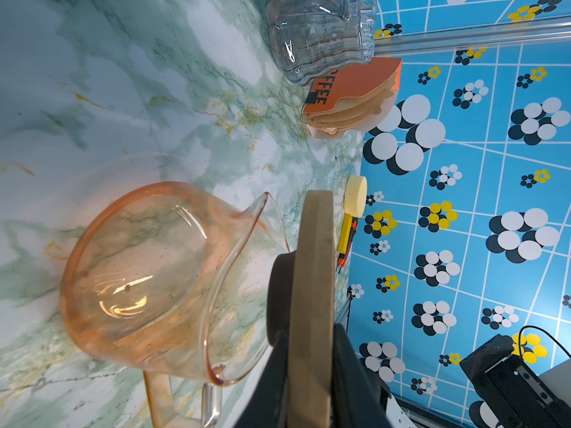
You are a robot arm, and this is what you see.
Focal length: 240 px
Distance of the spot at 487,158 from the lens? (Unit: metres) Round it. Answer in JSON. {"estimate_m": 0.58}
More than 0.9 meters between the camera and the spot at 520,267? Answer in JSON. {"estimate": false}
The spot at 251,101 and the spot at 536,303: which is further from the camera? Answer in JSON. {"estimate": "spot at 536,303"}
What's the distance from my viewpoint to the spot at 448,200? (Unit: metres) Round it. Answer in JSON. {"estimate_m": 0.63}
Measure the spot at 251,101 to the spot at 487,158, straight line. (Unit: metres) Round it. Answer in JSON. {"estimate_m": 0.67}
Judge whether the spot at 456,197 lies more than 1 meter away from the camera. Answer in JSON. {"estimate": false}
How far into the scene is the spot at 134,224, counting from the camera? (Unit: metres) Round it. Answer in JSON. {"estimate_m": 0.16}
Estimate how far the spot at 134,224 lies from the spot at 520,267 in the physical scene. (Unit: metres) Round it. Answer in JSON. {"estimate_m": 0.82}
